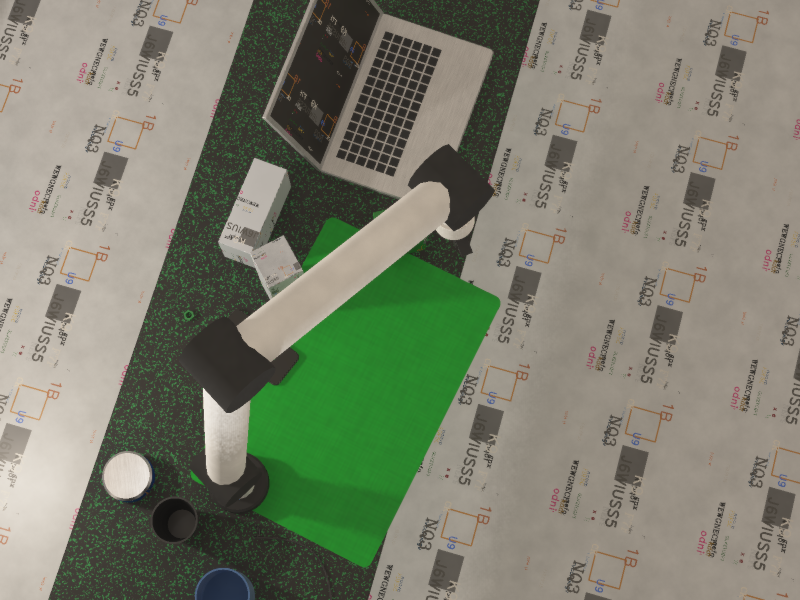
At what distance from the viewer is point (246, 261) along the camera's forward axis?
7.792ft

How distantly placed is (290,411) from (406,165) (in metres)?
0.492

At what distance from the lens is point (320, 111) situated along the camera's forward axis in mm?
2393

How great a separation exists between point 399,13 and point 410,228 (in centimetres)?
92.4

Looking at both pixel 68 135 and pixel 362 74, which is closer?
pixel 362 74

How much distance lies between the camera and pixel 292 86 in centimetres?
230.7

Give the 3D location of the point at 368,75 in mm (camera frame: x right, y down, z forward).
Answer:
(-58, -414, 2476)

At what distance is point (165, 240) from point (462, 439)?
826 millimetres

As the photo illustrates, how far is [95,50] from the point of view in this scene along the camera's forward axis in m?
3.228

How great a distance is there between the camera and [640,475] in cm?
299.0

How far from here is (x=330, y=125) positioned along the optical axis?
242.8 cm

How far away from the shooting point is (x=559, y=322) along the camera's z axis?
10.080 ft

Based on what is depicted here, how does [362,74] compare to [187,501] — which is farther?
[362,74]

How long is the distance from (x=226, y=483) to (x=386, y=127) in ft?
2.460

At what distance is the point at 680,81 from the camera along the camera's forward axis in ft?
10.545

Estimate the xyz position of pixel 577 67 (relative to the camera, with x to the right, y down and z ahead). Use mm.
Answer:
(426, -558, 3222)

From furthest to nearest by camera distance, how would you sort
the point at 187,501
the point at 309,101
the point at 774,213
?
the point at 774,213 → the point at 309,101 → the point at 187,501
